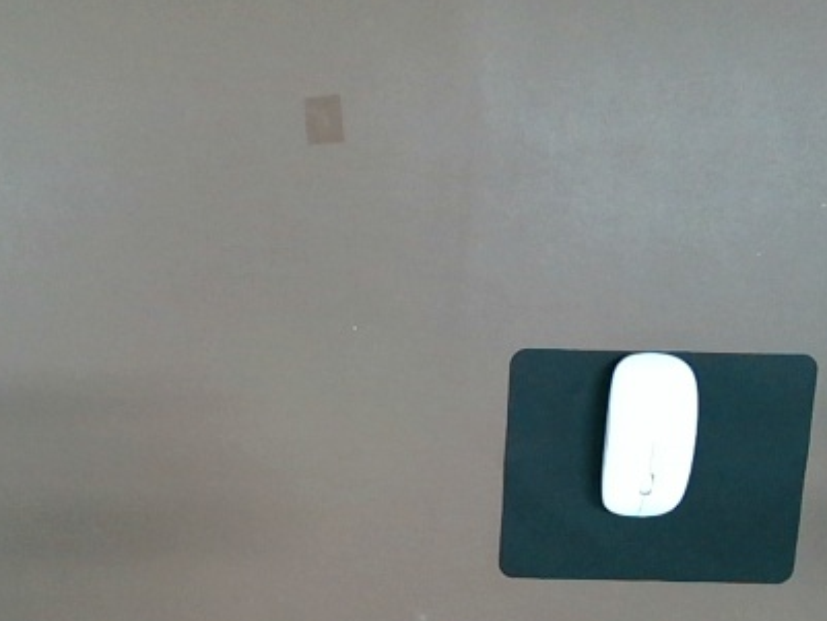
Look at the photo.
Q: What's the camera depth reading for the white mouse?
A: Approx. 20.9 in.
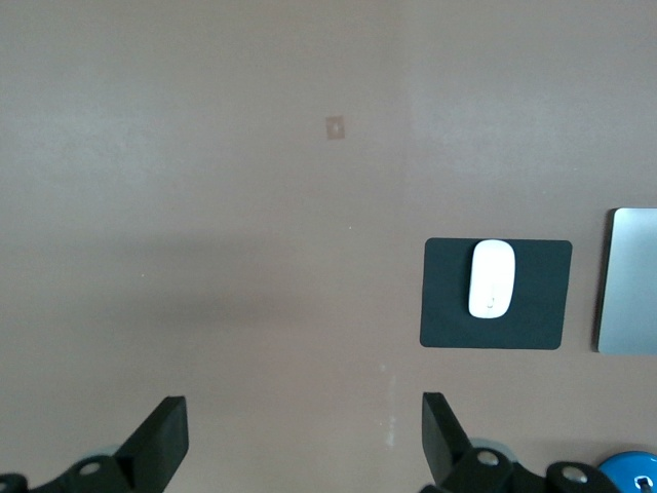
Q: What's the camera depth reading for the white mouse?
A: Approx. 21.6 in.
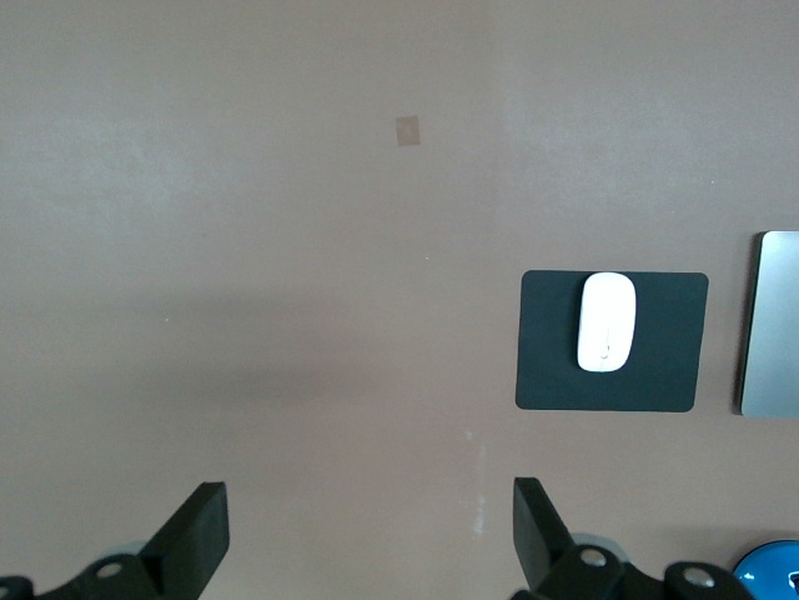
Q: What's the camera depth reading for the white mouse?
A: Approx. 20.8 in.
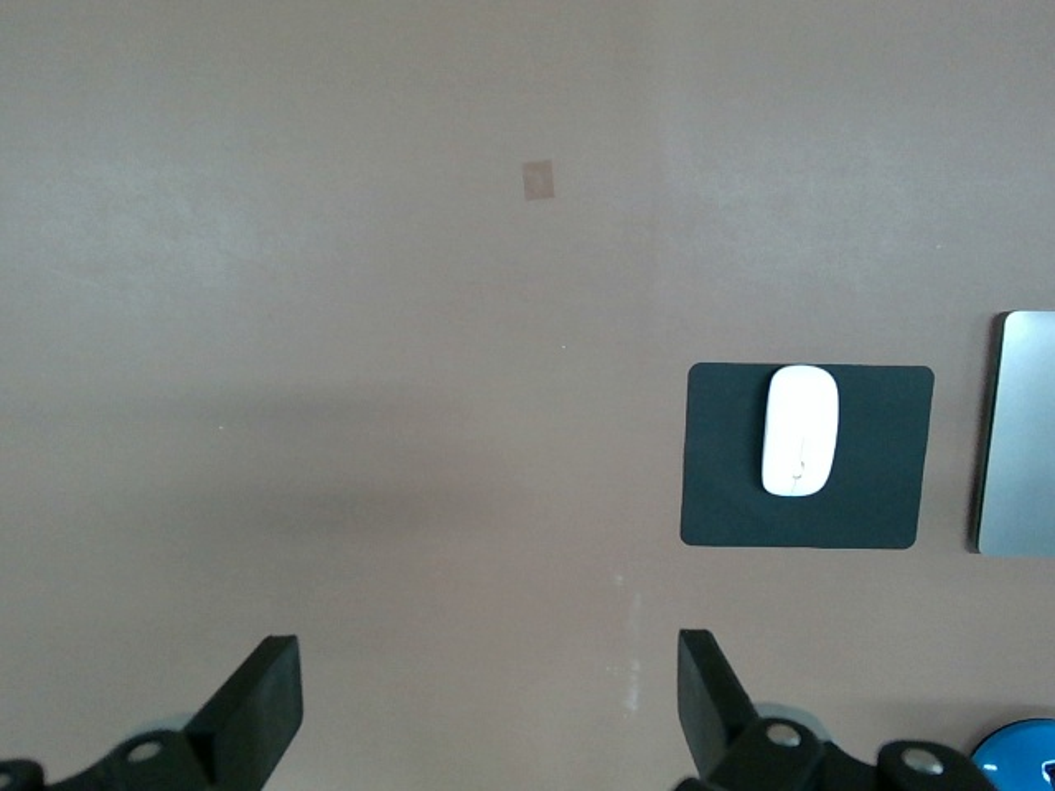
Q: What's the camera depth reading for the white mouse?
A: Approx. 20.9 in.
